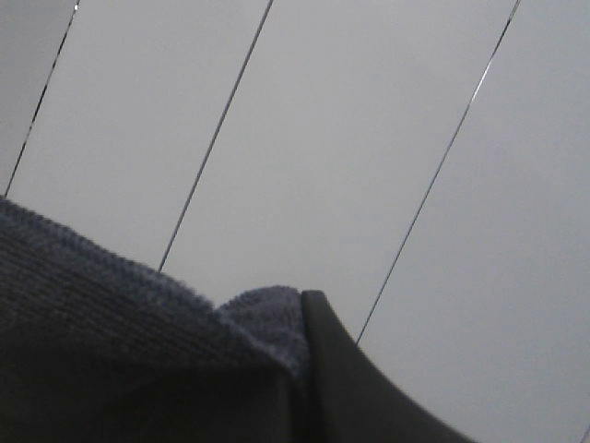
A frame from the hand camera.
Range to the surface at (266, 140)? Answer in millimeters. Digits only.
572
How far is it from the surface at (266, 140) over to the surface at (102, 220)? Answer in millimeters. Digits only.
233
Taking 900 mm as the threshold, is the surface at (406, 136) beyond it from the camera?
No.
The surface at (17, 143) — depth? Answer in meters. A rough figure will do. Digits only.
0.58
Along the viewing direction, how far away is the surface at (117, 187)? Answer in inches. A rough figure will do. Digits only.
23
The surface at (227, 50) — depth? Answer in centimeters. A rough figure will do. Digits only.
56
